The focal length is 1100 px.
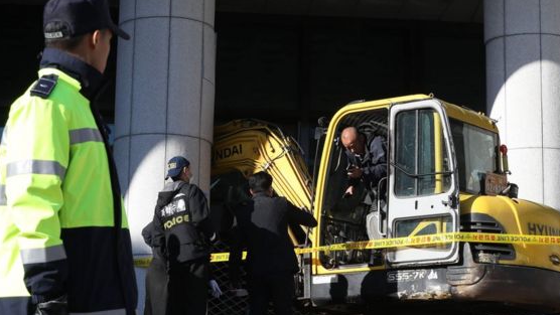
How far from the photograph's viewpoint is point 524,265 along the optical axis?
34.0ft

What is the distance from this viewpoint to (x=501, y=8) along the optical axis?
14.1 meters

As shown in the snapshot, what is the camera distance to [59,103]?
407 centimetres

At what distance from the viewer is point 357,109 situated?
36.8 feet

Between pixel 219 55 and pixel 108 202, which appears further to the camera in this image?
pixel 219 55

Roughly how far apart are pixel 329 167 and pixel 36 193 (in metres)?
7.55

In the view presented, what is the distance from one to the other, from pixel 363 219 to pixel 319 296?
96 cm

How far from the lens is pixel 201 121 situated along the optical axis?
13.3 metres

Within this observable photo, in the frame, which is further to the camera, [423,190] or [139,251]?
[139,251]

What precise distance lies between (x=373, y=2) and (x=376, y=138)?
295 inches

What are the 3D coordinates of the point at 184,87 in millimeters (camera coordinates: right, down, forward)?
(-1142, -846, 13218)

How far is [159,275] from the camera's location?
969 cm

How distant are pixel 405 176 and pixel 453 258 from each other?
0.95 m

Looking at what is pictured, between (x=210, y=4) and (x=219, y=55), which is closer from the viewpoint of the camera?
(x=210, y=4)

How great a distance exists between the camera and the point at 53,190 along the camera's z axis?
153 inches

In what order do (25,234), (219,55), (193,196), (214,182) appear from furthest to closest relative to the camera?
1. (219,55)
2. (214,182)
3. (193,196)
4. (25,234)

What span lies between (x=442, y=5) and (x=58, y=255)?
595 inches

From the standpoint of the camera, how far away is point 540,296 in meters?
10.4

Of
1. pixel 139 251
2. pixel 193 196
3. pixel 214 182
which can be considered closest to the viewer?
pixel 193 196

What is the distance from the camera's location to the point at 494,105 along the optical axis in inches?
556

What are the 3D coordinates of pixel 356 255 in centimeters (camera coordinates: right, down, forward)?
(77, 99, 1116)

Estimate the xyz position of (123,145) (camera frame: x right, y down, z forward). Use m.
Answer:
(-1.88, -0.14, 13.20)

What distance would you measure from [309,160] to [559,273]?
7.77 metres
